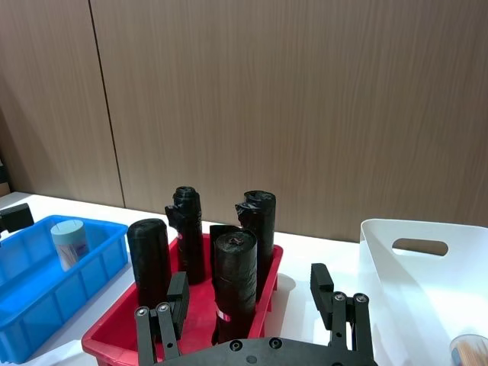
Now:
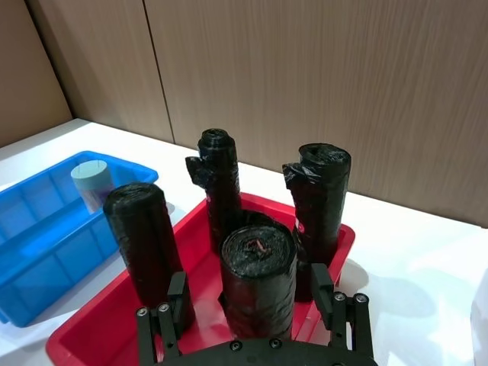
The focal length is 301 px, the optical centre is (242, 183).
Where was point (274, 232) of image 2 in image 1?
[242, 233]
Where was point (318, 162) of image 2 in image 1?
[257, 199]
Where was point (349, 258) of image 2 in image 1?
[280, 270]
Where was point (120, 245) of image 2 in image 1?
[135, 262]
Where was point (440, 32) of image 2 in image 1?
[314, 125]
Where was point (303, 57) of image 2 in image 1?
[234, 138]
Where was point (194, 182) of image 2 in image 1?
[169, 224]
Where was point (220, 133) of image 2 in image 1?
[189, 188]
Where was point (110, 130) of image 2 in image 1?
[56, 201]
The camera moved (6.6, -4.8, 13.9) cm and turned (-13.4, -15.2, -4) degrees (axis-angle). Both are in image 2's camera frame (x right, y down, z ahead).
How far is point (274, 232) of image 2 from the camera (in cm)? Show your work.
Match in image 1: (242, 233)
Lens distortion: small
Corrected for the turn = (242, 233) rotated by (13.4, 15.2, 4) degrees = (322, 165)
Shift in y = 165 − 232 = -67 px
Pixels from centre = 165 − 183 = -18 px
Depth = (focal length × move down − pixels from centre × move ahead) ÷ shift = (301 × (-4.8) − (-18) × 13.9) ÷ (-67) = (-1444.8 − (-250.2)) ÷ (-67) = -1194.6 ÷ (-67) = 17.8 cm
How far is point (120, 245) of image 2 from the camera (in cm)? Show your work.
Match in image 1: (135, 262)
Lens distortion: small
Corrected for the turn = (135, 262) rotated by (13.4, 15.2, 4) degrees = (219, 183)
Shift in x = 219 − 120 = 99 px
Pixels from centre = 219 − 242 = -23 px
Depth = (focal length × move right − pixels from centre × move ahead) ÷ shift = (301 × 6.6 − (-23) × 13.9) ÷ 99 = (1986.6 − (-319.7)) ÷ 99 = 2306.3 ÷ 99 = 23.3 cm
